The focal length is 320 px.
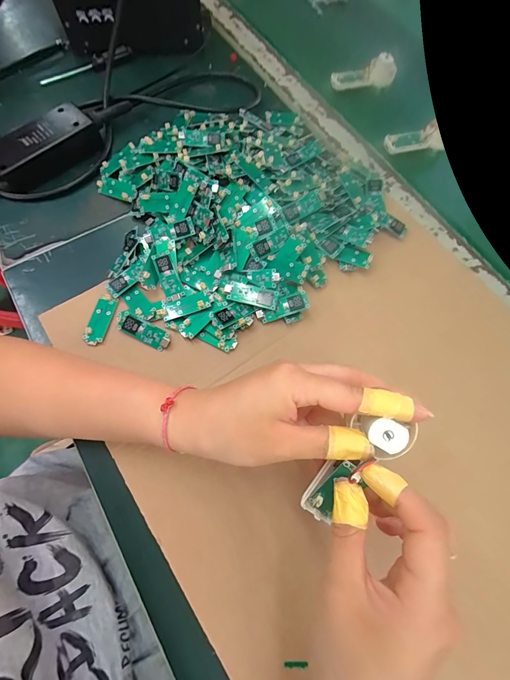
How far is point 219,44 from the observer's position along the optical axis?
1.432 ft

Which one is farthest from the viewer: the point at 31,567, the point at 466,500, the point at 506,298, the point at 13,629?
the point at 506,298

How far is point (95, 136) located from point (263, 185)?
207 millimetres

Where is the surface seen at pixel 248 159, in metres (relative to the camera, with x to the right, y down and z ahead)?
(-0.007, -0.191, 0.334)

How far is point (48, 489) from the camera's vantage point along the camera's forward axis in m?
0.331

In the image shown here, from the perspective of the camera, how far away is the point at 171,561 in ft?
0.775

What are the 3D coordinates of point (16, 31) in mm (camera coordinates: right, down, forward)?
(-330, -426, 435)

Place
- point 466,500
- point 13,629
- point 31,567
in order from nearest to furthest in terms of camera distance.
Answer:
point 13,629, point 31,567, point 466,500

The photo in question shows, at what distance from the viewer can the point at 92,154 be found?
0.370 m

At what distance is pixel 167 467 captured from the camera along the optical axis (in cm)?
26.1

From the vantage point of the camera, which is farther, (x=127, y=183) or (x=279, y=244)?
(x=127, y=183)

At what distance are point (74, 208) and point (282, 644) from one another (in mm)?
443

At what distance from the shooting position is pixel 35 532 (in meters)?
0.231

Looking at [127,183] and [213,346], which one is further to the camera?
[127,183]

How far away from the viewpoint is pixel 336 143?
0.402 metres

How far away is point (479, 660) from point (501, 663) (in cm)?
1.5

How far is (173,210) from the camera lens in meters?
0.337

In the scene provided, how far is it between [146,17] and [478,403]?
1.976ft

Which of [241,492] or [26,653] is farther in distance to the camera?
[241,492]

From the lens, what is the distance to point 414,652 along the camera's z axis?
0.138 m

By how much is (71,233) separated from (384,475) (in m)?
0.368

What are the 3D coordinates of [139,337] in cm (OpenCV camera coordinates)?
(-10.9, -0.2, 29.7)

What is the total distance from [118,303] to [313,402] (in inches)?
8.83
